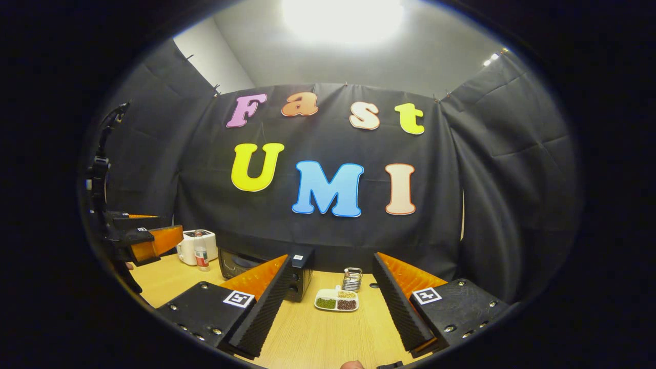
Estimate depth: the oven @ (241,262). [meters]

It's about 0.441 meters away.

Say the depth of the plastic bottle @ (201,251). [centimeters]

That's 49.2 centimeters.

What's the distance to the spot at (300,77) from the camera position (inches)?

Roughly 73.2 inches.

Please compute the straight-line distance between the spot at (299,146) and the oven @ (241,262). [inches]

It's about 26.9 inches.

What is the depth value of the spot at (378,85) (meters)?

I'd say 0.985 meters.

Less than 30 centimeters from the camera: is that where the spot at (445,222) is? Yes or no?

No.

